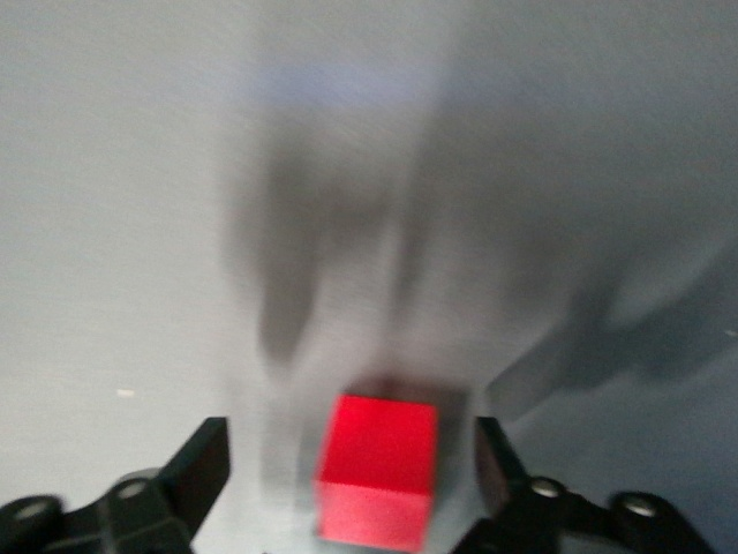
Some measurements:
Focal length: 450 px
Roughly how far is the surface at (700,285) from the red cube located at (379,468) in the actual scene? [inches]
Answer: About 3.9 inches apart.
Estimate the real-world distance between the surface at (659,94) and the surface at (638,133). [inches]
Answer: About 0.3 inches.
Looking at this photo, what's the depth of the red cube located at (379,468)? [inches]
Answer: Maybe 5.2 inches.
